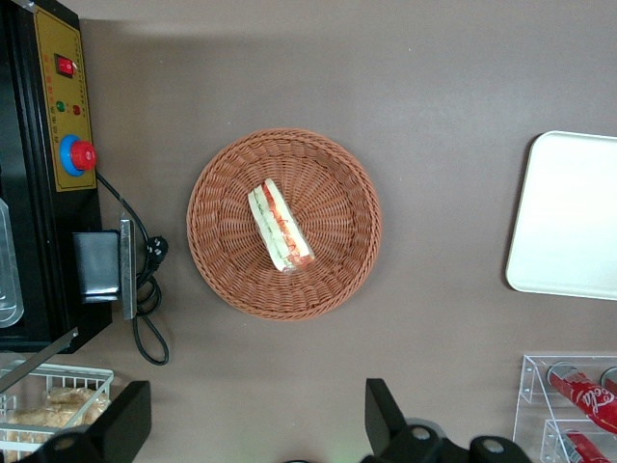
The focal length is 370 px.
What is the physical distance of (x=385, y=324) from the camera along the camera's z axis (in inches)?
25.44

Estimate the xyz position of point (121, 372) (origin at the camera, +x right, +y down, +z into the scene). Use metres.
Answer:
(-0.335, 0.241, 0.658)

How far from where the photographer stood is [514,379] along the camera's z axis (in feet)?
2.179

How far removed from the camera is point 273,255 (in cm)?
50.8

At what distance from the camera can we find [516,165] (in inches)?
23.64

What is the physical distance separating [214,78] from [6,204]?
327 millimetres

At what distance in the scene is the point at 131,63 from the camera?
1.868ft

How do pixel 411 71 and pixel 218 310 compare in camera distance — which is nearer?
pixel 411 71

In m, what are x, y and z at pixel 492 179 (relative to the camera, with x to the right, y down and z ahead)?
(0.294, -0.092, 0.604)

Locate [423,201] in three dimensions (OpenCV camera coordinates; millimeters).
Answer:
(184, -57, 610)

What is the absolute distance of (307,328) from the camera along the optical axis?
25.43 inches

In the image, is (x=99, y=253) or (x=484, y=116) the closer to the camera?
(x=99, y=253)

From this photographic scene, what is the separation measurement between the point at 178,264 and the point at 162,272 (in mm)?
31

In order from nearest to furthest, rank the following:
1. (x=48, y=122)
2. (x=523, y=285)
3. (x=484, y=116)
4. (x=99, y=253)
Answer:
(x=48, y=122)
(x=99, y=253)
(x=484, y=116)
(x=523, y=285)

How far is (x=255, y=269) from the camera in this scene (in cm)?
61.0

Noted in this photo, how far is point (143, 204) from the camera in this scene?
23.88 inches

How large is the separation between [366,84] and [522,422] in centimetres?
65.5

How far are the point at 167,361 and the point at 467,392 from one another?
53.4 cm

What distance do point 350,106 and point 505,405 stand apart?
593mm

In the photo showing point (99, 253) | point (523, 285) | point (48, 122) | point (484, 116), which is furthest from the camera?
point (523, 285)

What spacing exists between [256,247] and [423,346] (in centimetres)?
33.8

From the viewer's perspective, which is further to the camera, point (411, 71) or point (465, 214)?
point (465, 214)

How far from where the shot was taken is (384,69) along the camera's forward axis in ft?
1.886
